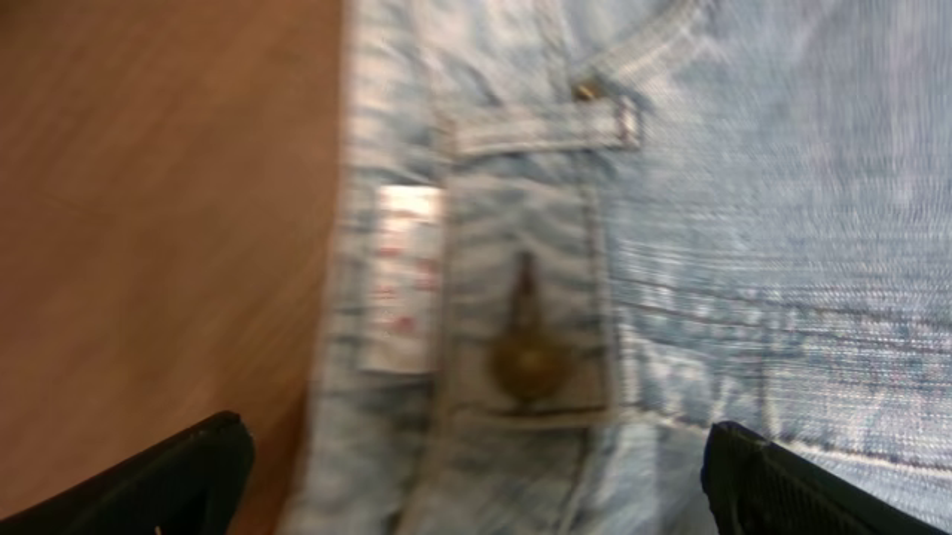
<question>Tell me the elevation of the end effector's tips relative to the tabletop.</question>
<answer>0.041 m</answer>
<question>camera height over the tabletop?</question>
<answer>0.138 m</answer>
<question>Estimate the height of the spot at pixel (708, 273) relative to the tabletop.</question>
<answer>0.000 m</answer>
